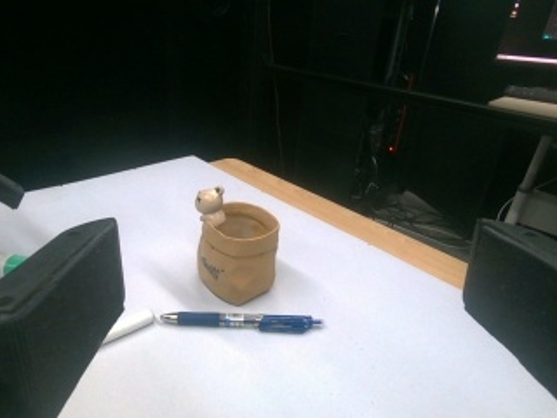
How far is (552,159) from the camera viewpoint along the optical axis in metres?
1.66

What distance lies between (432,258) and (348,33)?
48.13 inches

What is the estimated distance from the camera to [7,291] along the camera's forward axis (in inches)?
2.27

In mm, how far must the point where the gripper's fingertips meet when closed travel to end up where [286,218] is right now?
433

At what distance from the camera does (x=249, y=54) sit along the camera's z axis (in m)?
1.45

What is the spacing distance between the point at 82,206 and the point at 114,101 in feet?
2.58

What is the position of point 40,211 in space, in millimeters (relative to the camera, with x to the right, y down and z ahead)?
(-321, 4, 487)

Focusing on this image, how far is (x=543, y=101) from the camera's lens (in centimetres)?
128.9

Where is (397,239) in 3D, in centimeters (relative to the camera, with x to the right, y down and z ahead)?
(17.0, 4.4, 55.8)

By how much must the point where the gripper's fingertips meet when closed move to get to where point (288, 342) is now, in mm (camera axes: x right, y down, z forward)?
(7, 112, 225)

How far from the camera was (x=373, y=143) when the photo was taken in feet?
6.67

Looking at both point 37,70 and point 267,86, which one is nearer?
point 37,70

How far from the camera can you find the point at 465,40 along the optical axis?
182.4 centimetres

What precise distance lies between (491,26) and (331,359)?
1906mm

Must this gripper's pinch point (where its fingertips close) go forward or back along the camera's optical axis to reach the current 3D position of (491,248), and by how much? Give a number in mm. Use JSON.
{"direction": "back", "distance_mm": 26}

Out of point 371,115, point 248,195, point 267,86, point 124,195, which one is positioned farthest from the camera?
point 371,115

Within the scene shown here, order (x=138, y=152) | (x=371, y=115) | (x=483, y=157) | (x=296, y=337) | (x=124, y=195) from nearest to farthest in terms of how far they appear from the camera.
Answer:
(x=296, y=337) < (x=124, y=195) < (x=138, y=152) < (x=483, y=157) < (x=371, y=115)

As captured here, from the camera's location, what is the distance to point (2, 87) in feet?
3.01

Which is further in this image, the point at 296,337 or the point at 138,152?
the point at 138,152

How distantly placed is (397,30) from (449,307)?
1.94 meters

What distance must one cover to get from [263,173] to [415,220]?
5.106 feet

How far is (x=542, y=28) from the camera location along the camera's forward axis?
1.37 meters

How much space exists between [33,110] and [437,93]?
1.80m

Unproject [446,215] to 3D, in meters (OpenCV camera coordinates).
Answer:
(0.830, 0.030, 1.939)

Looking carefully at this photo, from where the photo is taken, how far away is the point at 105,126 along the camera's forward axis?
1.18m

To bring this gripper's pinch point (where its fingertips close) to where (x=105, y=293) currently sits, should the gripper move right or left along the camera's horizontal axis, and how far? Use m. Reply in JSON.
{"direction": "left", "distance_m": 0.038}

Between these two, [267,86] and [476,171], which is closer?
[267,86]
